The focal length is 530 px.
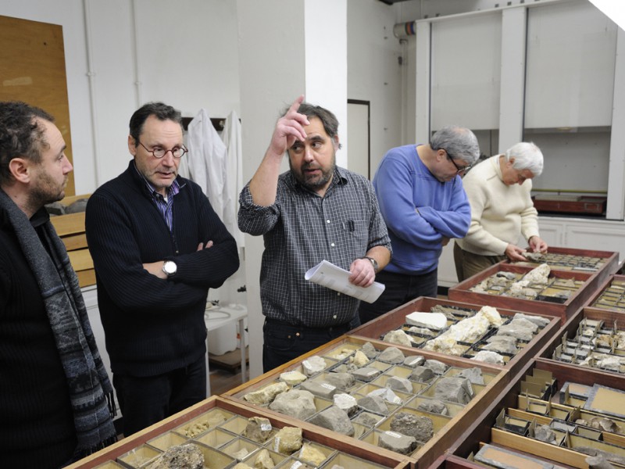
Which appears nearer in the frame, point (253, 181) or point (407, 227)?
point (253, 181)

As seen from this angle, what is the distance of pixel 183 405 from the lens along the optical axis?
6.90 ft

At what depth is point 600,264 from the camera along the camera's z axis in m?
3.09

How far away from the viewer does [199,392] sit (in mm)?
2117

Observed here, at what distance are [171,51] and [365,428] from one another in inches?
143

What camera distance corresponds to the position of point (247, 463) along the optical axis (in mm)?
1260

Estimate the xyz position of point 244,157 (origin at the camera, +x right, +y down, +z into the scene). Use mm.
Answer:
(-377, -429, 2947)

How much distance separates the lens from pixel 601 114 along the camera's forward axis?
507cm

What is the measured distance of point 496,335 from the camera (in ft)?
6.59

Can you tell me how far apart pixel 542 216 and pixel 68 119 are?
4413mm

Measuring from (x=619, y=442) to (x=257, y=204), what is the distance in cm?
125

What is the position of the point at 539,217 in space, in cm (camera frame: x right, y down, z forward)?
(230, -17, 536)

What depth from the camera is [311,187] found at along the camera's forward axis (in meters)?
2.00

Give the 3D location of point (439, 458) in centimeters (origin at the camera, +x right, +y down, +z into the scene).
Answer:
(29, 52, 123)

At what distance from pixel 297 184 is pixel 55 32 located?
7.80 ft

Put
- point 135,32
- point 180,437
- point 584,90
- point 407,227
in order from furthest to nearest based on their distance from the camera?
point 584,90, point 135,32, point 407,227, point 180,437

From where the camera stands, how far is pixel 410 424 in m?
1.35

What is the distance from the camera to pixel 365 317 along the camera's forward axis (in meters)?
2.81

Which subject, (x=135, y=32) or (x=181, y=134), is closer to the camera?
(x=181, y=134)

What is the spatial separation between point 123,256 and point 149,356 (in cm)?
37

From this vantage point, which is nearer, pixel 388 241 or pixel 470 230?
pixel 388 241

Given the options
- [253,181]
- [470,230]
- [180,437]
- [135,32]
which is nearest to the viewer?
[180,437]

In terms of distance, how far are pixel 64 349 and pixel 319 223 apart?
3.15 feet
